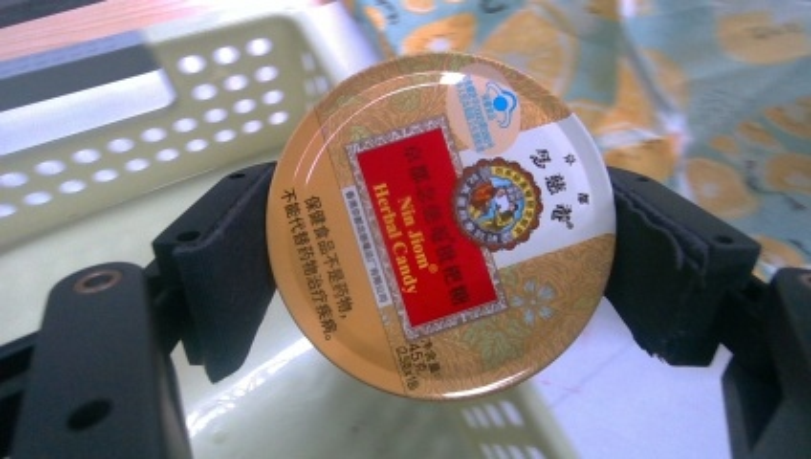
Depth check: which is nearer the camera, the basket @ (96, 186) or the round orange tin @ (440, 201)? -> round orange tin
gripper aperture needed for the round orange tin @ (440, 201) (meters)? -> 0.064
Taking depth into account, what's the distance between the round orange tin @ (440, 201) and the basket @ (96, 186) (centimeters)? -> 21.0
